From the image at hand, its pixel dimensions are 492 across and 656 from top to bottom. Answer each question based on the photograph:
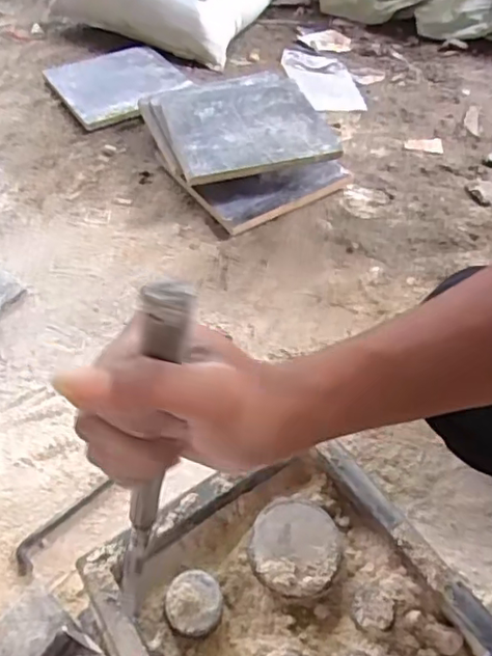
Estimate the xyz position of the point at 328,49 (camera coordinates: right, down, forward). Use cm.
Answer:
(18.9, -64.0, 134.3)

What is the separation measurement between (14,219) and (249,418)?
31.18 inches

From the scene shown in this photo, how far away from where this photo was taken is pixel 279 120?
0.965 metres

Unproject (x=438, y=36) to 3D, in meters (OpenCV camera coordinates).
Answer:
(0.451, -0.682, 1.368)

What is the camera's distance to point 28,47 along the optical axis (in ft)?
4.241

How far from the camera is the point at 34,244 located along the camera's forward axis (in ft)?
2.939

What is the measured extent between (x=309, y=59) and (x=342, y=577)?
1.098m

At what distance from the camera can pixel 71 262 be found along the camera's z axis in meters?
0.878

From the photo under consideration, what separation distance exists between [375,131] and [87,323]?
0.662 metres

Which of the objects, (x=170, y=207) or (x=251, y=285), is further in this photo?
(x=170, y=207)

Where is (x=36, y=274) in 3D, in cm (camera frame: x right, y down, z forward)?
(-29.4, -7.8, 85.9)

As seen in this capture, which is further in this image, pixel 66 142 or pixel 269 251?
pixel 66 142

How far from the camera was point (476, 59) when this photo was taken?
1.317 meters

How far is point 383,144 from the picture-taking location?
43.51 inches

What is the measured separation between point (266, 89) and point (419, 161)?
30.5 centimetres

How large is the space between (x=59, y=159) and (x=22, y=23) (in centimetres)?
54.4

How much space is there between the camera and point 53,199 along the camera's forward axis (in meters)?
0.973

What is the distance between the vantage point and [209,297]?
0.846m

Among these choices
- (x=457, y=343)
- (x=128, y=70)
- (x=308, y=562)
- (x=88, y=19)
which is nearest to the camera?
(x=457, y=343)

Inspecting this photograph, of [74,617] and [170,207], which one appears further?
[170,207]

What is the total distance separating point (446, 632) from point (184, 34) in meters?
1.132

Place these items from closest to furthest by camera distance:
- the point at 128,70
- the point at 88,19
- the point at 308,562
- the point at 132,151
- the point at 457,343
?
the point at 457,343 < the point at 308,562 < the point at 132,151 < the point at 128,70 < the point at 88,19

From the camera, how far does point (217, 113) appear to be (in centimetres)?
97.9
